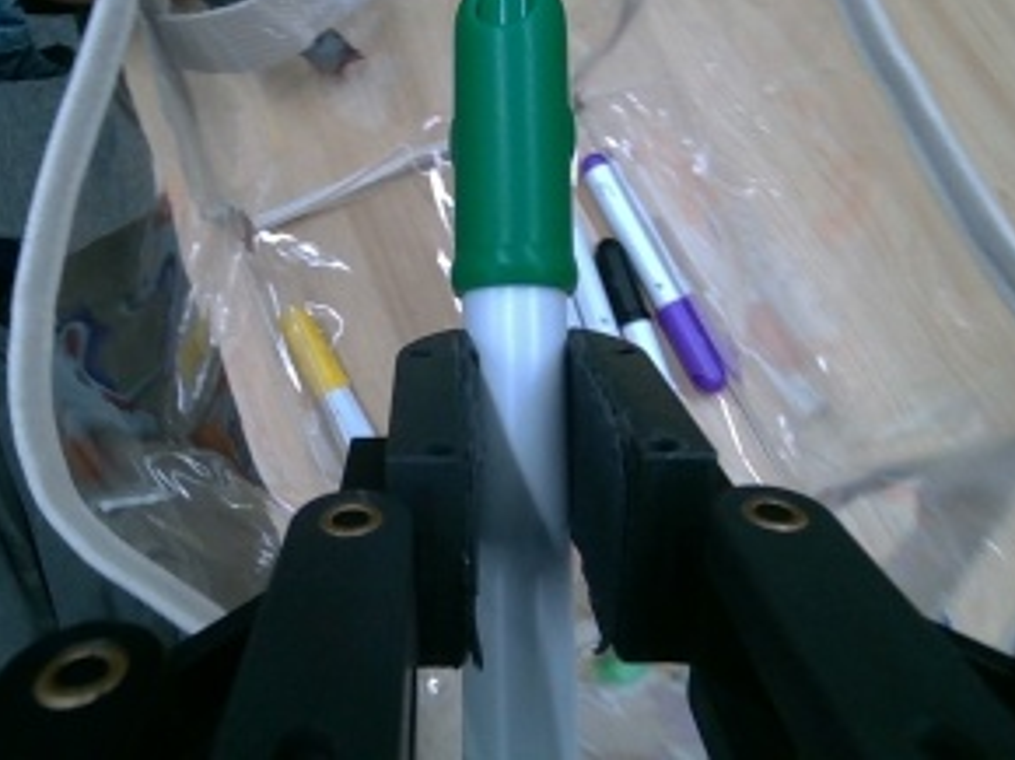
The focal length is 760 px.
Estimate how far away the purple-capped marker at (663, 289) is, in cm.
38.3
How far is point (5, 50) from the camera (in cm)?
40.1
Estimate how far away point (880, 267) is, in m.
0.393
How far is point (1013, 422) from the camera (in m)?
0.370
